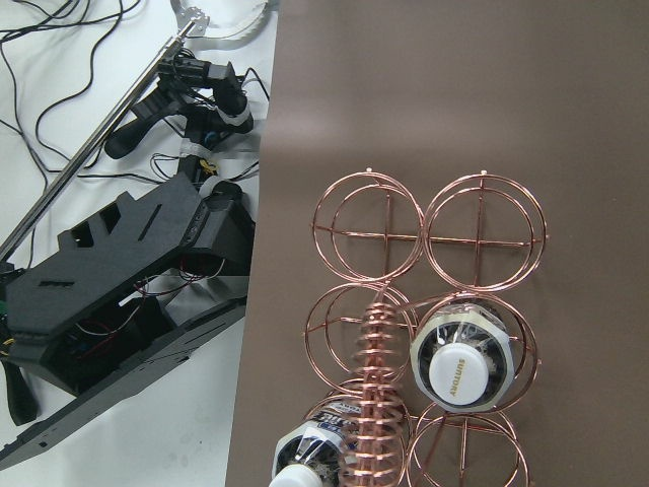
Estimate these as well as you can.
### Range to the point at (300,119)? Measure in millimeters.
508 mm

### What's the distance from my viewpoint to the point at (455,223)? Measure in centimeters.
46.1 cm

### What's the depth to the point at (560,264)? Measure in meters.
0.435 m

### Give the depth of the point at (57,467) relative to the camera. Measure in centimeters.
68.5 cm

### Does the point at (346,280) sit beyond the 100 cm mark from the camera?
No

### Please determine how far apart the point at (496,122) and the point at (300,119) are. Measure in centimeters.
20.0 cm

